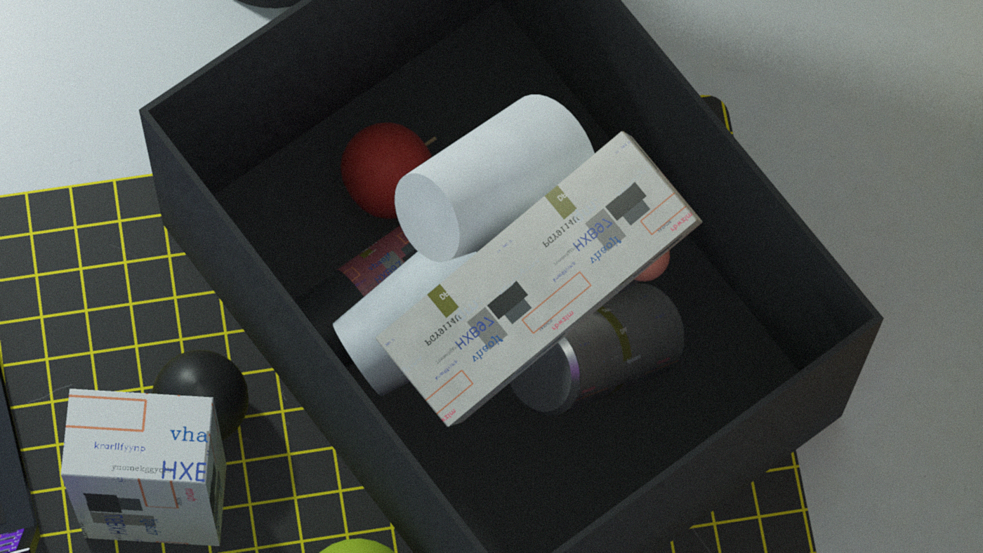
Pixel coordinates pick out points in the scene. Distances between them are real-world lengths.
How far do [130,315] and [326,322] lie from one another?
0.512 feet

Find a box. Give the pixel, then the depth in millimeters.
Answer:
(538,279), 2077 millimeters

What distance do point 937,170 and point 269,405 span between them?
1.671 feet

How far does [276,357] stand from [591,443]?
0.228 m

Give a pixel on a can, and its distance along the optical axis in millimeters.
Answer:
(606,353), 2219 millimeters

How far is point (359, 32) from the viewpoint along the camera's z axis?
227.8 cm

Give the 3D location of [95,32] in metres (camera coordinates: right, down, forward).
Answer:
(-0.288, -0.177, 2.399)

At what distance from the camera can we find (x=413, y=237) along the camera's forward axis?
6.975 feet

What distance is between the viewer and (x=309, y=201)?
235.6cm

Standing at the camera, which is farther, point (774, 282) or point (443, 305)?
point (774, 282)

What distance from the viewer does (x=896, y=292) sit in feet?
7.702

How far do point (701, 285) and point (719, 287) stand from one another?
0.51 inches

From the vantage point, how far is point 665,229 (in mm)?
2067

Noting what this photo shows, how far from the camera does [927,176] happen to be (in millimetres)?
2377

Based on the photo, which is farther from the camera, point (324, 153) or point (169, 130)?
point (324, 153)

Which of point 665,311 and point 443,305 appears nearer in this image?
point 443,305

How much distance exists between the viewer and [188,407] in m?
2.138

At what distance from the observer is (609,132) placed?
237.0cm

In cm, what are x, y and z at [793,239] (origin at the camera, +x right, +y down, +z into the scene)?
(19.7, -2.4, 215.6)
